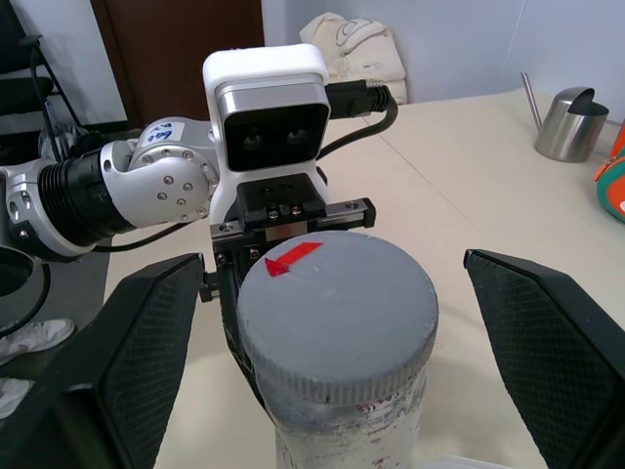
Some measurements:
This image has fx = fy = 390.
> Can you tell how far the point at 260,102 is from the camera? Give it in inches.
about 5.5 inches
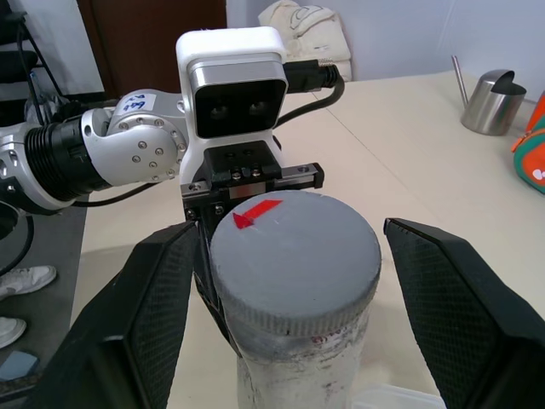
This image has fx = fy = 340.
> Can you tell how far the point at 31,209 is from the camera? Give it in inches.
about 9.9 inches
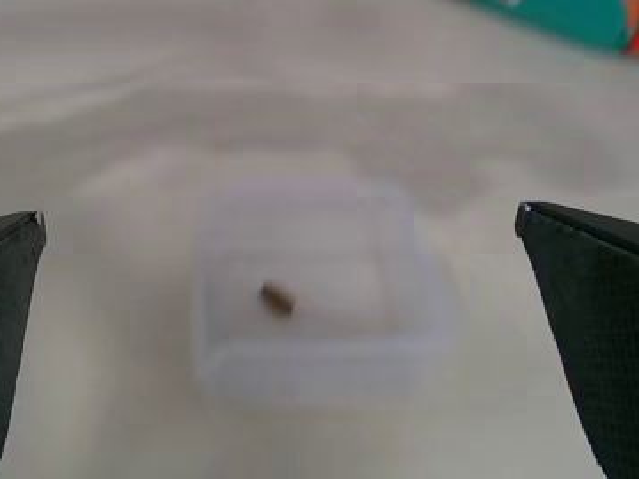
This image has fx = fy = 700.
> Can you tell how far the point at 370,252 is from the camera? Give it in inches.
about 15.4 inches
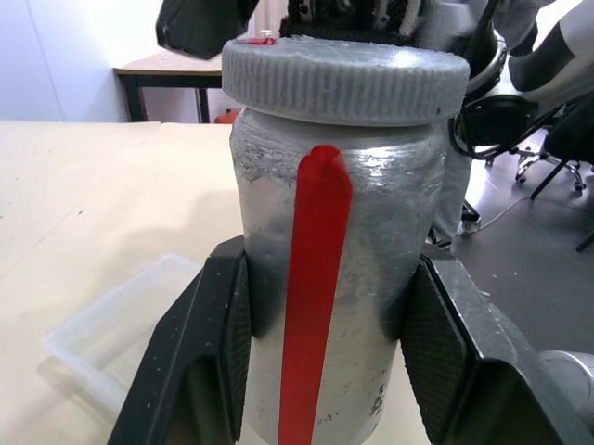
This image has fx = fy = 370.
> Can you tell how far the point at 353,309 is from the camera? Give it in inches.
about 2.9 inches
